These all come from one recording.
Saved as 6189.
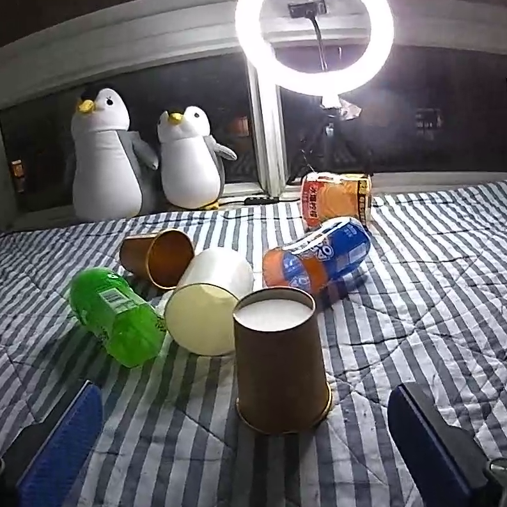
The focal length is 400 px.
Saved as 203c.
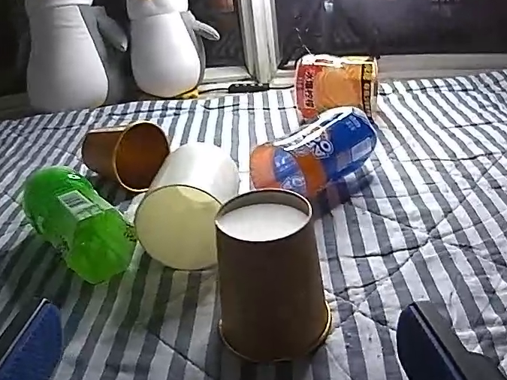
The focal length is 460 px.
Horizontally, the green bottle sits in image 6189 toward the left.
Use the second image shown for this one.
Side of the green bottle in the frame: left.
